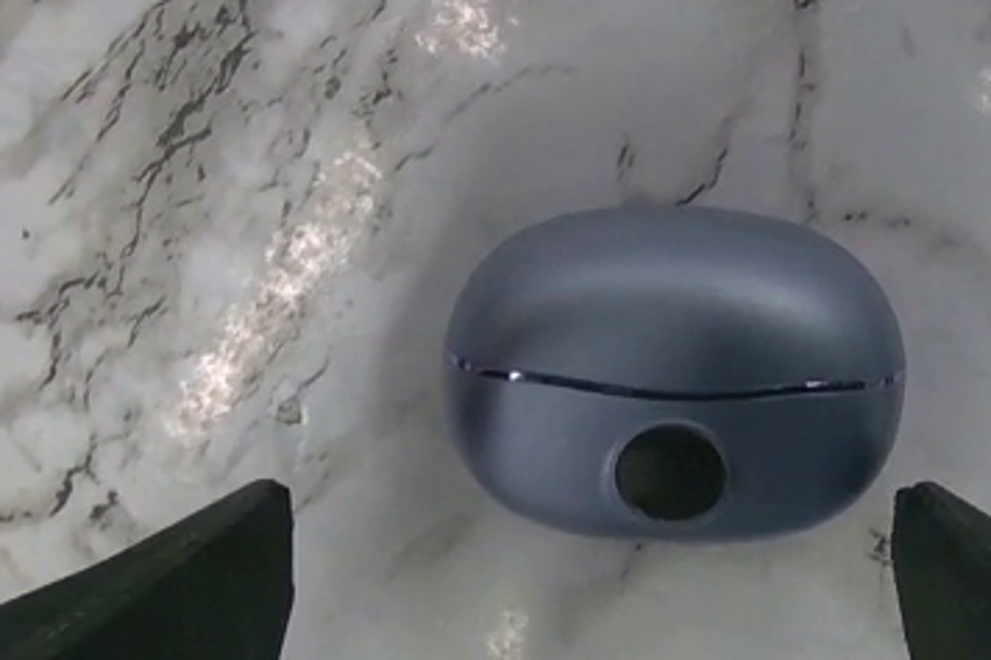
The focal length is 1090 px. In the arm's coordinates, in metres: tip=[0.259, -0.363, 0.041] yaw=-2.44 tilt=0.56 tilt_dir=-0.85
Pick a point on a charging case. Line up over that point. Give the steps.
Charging case: at (666, 368)
Where the gripper would land: (592, 509)
Gap right in the image ≈ 0.010 m
Gap up in the image ≈ 0.021 m
Image right, in the arm's axes = (cos(yaw), sin(yaw)) = (cos(-2.44), sin(-2.44)) = (-0.764, -0.645)
Image up, in the arm's axes = (-sin(yaw), cos(yaw)) = (0.645, -0.764)
Move = gap right * image right + gap up * image up = 0.010 * (-0.764, -0.645) + 0.021 * (0.645, -0.764) = (0.006, -0.022) m
Target = tip + move = (0.259, -0.363) + (0.006, -0.022) = (0.265, -0.385) m
Length of the move = sqrt(0.006^2 + (-0.022)^2) = 0.023 m
Lined up before the move (within 0.02 m)? 0.023 >= 0.02, so no
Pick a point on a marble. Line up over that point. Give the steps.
Marble: at (79, 26)
Where the gripper would land: (592, 509)
Gap right in the image ≈ -0.072 m
Gap up in the image ≈ 0.063 m
Image right, in the arm's axes = (cos(yaw), sin(yaw)) = (cos(-2.44), sin(-2.44)) = (-0.764, -0.645)
Image up, in the arm's axes = (-sin(yaw), cos(yaw)) = (0.645, -0.764)
Move = gap right * image right + gap up * image up = -0.072 * (-0.764, -0.645) + 0.063 * (0.645, -0.764) = (0.096, -0.002) m
Target = tip + move = (0.259, -0.363) + (0.096, -0.002) = (0.355, -0.365) m
Length of the move = sqrt(0.096^2 + (-0.002)^2) = 0.096 m
Lined up before the move (within 0.02 m)? 0.096 >= 0.02, so no
